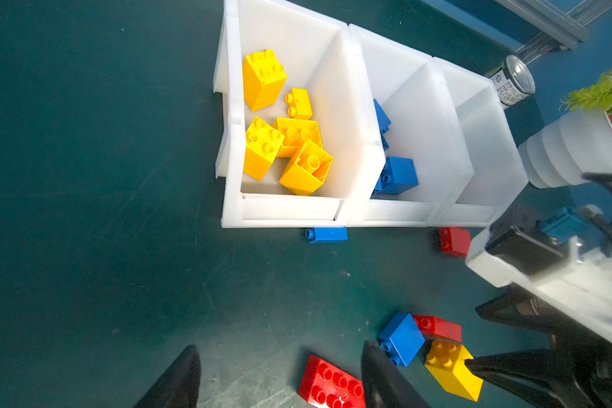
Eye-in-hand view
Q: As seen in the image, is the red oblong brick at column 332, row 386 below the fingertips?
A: yes
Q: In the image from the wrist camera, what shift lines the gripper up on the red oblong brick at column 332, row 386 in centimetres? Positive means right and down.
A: 4.4, 12.1
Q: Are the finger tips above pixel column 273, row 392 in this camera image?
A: yes
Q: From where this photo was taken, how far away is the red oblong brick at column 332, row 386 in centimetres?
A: 19.6
